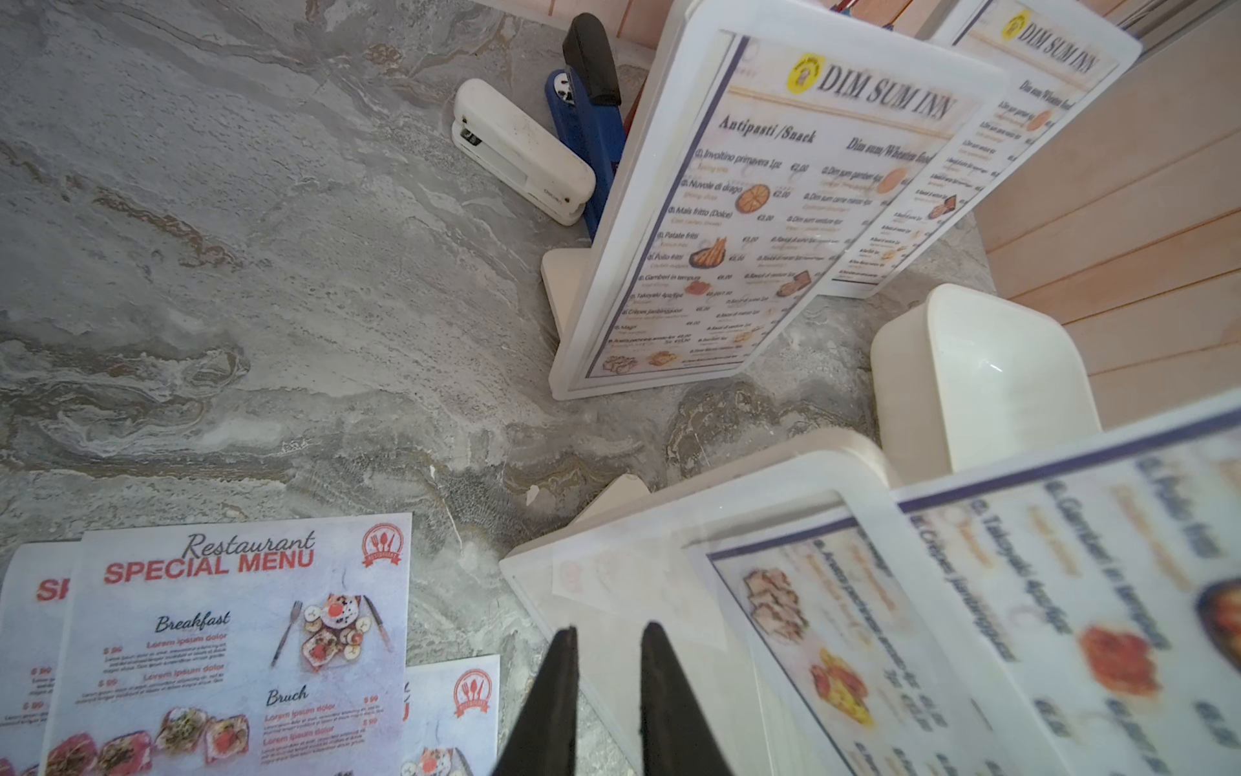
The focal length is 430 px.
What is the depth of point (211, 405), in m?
0.227
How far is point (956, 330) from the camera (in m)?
0.431
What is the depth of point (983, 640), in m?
0.085
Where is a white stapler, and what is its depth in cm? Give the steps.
Location: (501, 138)
Endpoints: (499, 178), (540, 126)
Span in the image = √((540 − 499)² + (178 − 126)²) = 66 px
Physical span ≈ 4.4 cm
Depth = focal length × physical span / span in the image = 430 × 4.4 / 66 = 28.7 cm
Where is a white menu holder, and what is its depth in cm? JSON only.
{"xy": [721, 238], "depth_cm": 20.6}
